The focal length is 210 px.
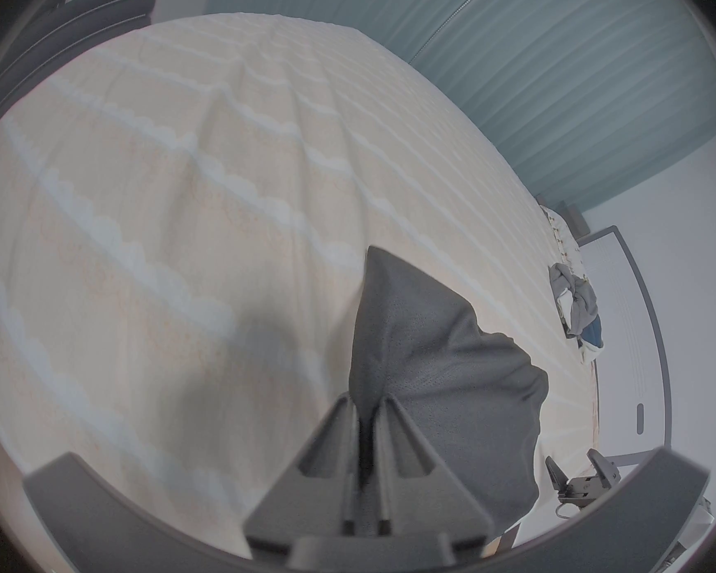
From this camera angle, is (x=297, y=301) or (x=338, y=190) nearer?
(x=297, y=301)

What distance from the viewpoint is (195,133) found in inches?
4.32

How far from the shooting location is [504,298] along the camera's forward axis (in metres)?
0.268

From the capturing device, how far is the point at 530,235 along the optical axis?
0.524m

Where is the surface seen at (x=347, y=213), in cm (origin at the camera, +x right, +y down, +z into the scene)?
(-0.8, -5.6, 16.0)

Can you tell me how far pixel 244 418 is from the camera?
8.3 centimetres

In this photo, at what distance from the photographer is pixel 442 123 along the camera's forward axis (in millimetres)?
437

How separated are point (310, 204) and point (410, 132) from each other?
10.48 inches

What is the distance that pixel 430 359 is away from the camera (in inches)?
5.78

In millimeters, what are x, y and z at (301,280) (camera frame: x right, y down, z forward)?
(-34, -3, 125)

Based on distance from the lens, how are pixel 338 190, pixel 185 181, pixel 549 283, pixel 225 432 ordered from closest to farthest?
pixel 225 432, pixel 185 181, pixel 338 190, pixel 549 283

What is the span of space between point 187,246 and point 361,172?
0.517ft

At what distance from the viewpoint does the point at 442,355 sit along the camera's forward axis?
152 mm

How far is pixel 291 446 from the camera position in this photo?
3.48 inches

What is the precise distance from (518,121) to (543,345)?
4.784ft

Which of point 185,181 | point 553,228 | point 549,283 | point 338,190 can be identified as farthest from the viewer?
point 553,228

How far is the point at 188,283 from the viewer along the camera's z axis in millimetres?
90

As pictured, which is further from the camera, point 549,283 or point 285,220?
point 549,283

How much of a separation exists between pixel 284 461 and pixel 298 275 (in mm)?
100

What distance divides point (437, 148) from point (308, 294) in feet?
1.214

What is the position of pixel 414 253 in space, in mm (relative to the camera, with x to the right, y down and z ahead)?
(51, -30, 189)

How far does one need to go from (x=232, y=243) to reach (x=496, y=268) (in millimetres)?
327

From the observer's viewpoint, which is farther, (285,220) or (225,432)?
(285,220)
